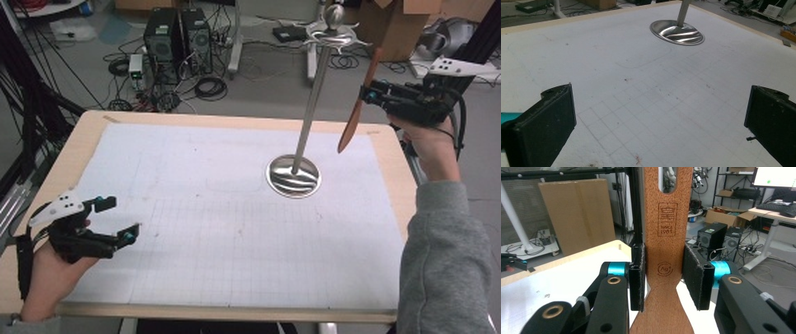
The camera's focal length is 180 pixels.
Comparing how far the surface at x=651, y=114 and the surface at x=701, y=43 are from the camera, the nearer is the surface at x=651, y=114.
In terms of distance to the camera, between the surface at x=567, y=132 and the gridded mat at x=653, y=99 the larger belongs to the gridded mat at x=653, y=99.
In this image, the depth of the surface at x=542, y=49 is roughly 32.7 cm.
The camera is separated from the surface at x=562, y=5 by 212.9 cm.
